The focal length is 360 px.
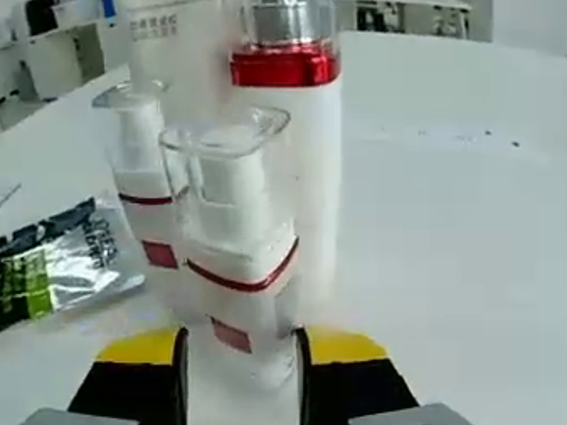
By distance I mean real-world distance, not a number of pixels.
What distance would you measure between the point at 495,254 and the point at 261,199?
0.594 feet

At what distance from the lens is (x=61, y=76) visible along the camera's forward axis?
287.4 cm

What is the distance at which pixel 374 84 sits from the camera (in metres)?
0.448

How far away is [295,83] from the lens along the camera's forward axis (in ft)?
0.356

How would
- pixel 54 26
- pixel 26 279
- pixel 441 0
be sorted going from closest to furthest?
1. pixel 26 279
2. pixel 441 0
3. pixel 54 26

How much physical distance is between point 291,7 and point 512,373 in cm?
18.7

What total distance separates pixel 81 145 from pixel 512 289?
0.431 m

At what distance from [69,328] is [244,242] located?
0.480 feet

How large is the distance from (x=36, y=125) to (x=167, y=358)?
1.723 feet

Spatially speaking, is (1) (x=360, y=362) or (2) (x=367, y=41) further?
(2) (x=367, y=41)

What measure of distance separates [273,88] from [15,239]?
0.247 metres

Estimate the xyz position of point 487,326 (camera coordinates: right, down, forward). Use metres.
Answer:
(0.108, 0.062, 0.159)

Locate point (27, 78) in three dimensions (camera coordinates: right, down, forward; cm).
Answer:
(-286.0, -146.6, 303.3)

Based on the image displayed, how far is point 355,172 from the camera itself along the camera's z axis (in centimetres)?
27.9

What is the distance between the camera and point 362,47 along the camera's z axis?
624 mm

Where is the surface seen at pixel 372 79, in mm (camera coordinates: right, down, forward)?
(129, -182, 463)

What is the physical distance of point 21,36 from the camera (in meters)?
2.605

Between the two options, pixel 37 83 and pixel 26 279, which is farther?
pixel 37 83

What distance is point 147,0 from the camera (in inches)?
4.40

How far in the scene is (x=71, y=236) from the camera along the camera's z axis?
0.746ft

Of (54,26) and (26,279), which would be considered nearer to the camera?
(26,279)

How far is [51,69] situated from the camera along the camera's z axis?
275.6 cm

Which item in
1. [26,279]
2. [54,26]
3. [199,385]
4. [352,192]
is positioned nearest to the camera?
[199,385]
